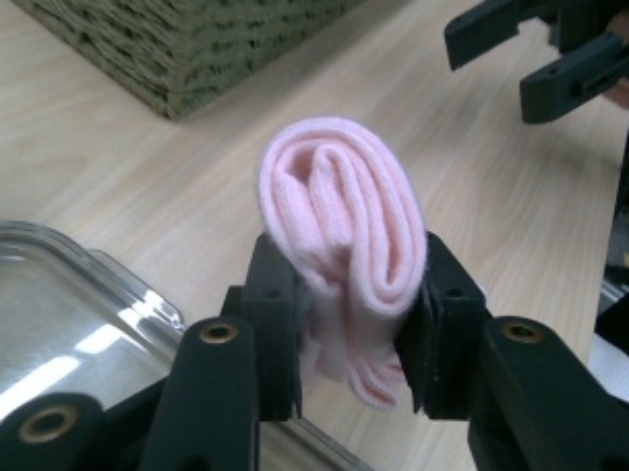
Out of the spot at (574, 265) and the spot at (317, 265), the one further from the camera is the spot at (574, 265).
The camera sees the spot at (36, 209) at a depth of 16.6 centimetres.
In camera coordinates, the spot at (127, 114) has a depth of 20.3 centimetres.
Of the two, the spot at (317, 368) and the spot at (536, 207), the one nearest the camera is the spot at (317, 368).
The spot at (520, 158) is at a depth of 29.8 centimetres.
